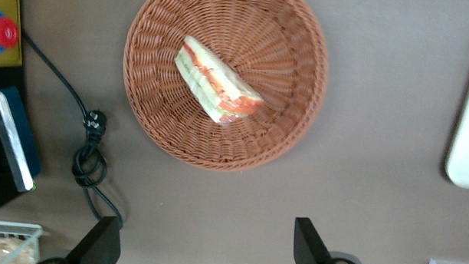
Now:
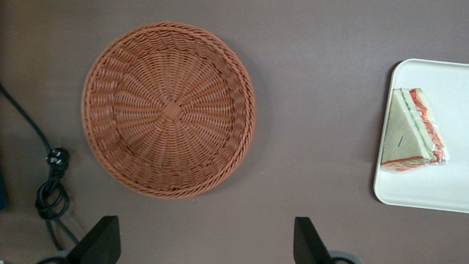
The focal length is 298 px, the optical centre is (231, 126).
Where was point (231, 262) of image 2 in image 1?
[278, 237]
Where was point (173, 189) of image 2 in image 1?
[225, 160]
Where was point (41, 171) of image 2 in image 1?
[78, 135]
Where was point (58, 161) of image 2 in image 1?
[96, 125]
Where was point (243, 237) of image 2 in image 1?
[294, 213]
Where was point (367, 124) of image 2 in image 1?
[448, 95]
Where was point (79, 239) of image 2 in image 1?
[118, 208]
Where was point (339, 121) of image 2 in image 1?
[416, 90]
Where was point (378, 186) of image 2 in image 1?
[452, 166]
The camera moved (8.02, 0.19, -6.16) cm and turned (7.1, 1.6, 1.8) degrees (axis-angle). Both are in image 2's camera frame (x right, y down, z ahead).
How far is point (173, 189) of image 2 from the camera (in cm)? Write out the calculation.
In image 1: (225, 160)
Lens distortion: small
Without the rotation = (225, 160) rotated by (-7.1, -1.6, -1.8) degrees = (218, 198)
Shift in x = 218 - 173 = 45 px
Pixels from centre = 218 - 231 = -13 px
Depth = (focal length * move right - pixels from centre * move ahead) / shift = (298 * 8.02 - (-13) * (-6.16)) / 45 = (2389.96 - 80.08) / 45 = 2309.88 / 45 = 51.3 cm
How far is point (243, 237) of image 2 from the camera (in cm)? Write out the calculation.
In image 1: (294, 213)
Lens distortion: small
Without the rotation = (294, 213) rotated by (-7.1, -1.6, -1.8) degrees = (291, 252)
Shift in x = 291 - 243 = 48 px
Pixels from centre = 291 - 231 = 60 px
Depth = (focal length * move right - pixels from centre * move ahead) / shift = (298 * 8.02 - 60 * (-6.16)) / 48 = (2389.96 - (-369.6)) / 48 = 2759.56 / 48 = 57.5 cm
